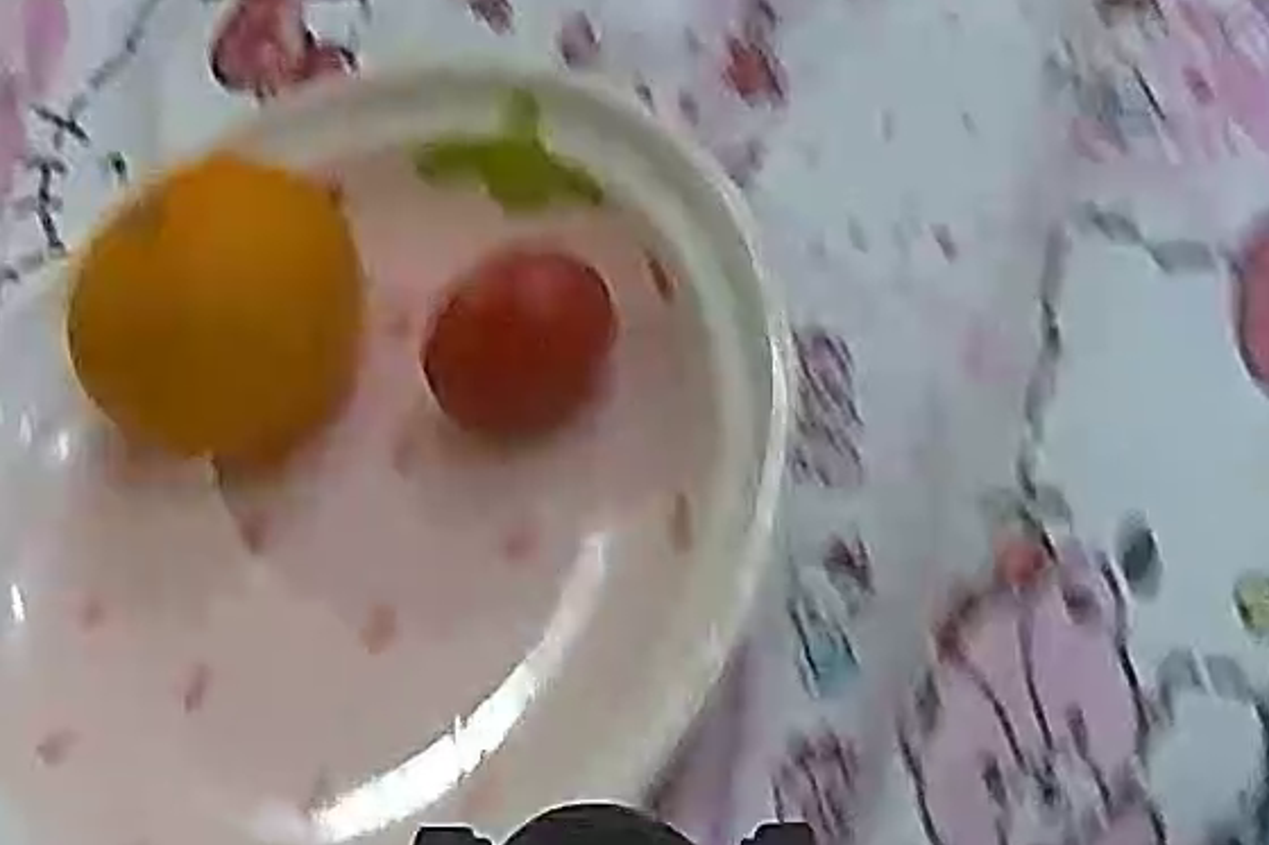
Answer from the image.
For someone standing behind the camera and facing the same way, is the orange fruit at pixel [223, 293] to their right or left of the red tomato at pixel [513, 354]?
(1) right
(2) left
2
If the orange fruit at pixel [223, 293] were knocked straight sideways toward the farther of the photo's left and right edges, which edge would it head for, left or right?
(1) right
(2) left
1
